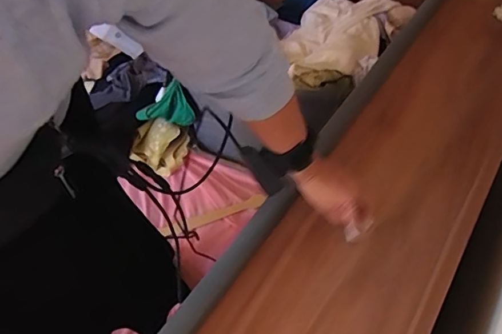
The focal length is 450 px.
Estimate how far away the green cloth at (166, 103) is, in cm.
124.4
